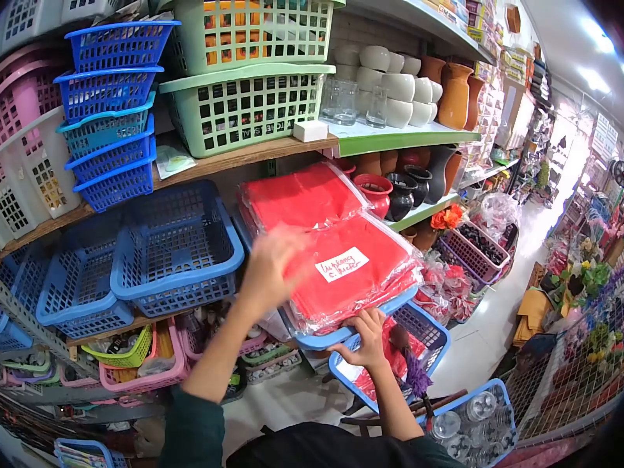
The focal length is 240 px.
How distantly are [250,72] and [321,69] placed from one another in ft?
0.435

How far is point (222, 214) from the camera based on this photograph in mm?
584

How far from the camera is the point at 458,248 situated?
46.58 inches

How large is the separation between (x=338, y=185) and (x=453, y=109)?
1.967 ft

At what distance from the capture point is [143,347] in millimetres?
490

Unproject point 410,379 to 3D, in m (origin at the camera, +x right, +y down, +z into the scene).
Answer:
(0.314, 0.449, 0.597)

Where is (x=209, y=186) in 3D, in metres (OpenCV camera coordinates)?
(-0.336, -0.156, 0.725)

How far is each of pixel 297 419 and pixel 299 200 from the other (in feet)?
4.312

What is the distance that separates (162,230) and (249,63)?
62.5cm

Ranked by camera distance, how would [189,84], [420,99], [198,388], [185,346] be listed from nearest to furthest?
[189,84] → [198,388] → [420,99] → [185,346]

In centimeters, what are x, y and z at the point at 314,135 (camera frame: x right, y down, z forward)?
(0.5, -17.6, 40.1)

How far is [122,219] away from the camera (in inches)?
23.05

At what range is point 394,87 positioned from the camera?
1.771ft

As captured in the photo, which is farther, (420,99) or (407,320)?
(407,320)

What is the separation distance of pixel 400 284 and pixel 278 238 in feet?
0.806

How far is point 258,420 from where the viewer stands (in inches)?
42.97

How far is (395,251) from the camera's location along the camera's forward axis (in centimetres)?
46.6

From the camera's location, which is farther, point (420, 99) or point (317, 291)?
point (420, 99)

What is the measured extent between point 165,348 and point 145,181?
627 millimetres

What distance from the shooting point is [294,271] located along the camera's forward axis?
350mm

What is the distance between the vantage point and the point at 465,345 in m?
1.357

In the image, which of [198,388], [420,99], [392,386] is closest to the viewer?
[198,388]

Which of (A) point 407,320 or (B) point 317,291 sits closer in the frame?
(B) point 317,291
